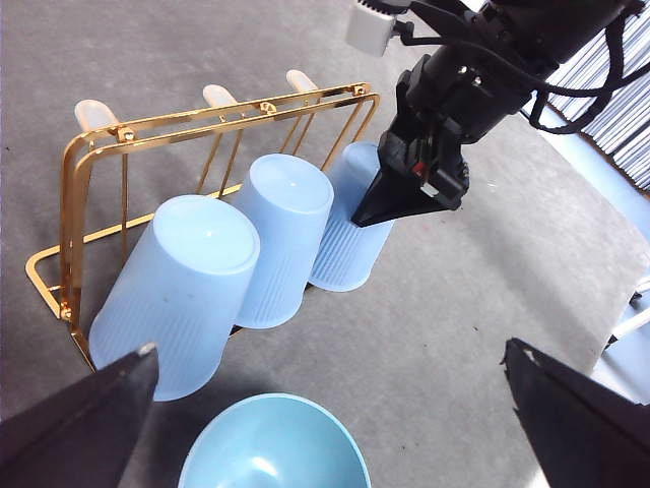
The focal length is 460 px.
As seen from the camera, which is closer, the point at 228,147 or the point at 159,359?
the point at 159,359

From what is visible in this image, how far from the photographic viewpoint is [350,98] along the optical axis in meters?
0.331

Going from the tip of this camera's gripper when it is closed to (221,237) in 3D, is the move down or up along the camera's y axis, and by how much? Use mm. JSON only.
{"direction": "up", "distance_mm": 33}

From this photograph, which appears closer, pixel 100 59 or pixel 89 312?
pixel 89 312

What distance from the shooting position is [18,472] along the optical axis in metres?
0.075

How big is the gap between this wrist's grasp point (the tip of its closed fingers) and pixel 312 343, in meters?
0.287

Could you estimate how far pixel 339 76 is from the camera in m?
0.685

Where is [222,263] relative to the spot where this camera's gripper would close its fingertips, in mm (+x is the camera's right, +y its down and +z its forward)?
(-53, -20, 97)

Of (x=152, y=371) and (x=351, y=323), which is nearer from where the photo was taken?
(x=152, y=371)

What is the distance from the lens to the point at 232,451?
0.303 meters

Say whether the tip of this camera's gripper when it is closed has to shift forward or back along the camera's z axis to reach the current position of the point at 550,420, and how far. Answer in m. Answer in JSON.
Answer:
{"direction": "back", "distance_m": 0.025}

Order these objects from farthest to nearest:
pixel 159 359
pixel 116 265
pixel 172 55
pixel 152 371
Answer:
pixel 172 55 → pixel 116 265 → pixel 159 359 → pixel 152 371

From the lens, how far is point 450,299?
514 millimetres

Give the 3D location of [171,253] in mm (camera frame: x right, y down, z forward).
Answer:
(-74, 4, 211)

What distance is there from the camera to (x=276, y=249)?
0.937 ft

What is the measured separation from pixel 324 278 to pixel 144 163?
212 mm

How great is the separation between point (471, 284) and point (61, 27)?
0.534 metres

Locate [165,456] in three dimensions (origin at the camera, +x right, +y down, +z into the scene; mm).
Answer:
(-111, 141, 307)

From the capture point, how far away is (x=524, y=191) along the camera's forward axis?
28.74 inches

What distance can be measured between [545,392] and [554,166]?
0.831 meters

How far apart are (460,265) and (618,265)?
338 mm

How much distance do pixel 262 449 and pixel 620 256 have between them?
0.675 metres

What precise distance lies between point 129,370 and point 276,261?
0.617 ft

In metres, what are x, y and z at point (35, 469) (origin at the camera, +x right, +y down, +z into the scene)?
(-0.051, 0.038, 0.078)

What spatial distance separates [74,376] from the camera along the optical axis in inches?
12.21

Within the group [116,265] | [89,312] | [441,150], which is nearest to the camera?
[441,150]

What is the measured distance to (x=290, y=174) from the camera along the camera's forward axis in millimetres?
291
